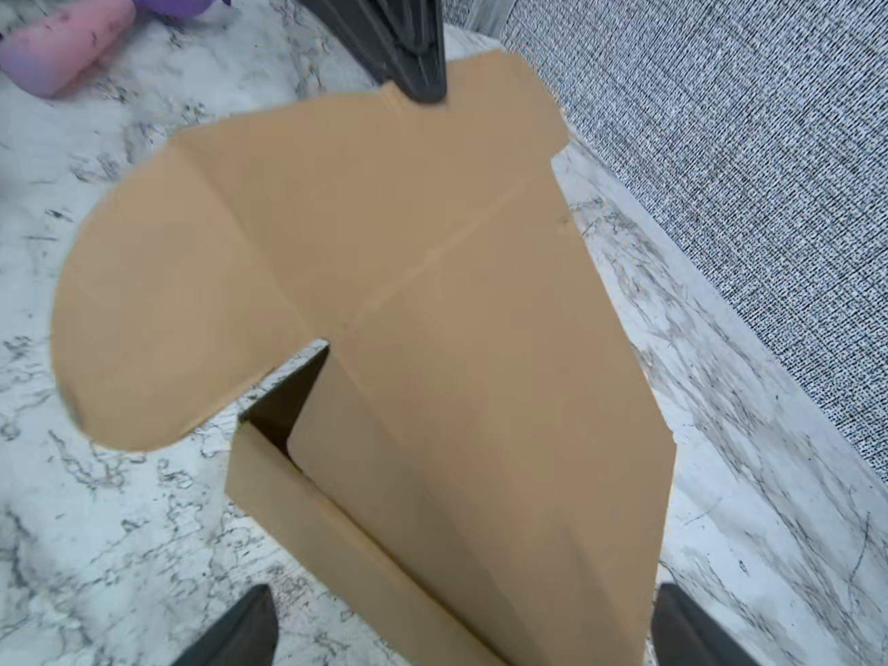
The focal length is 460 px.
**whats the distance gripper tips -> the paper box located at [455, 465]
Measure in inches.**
Distance is 1.4 in.

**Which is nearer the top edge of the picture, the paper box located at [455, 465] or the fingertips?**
The paper box located at [455, 465] is closer to the top edge than the fingertips.

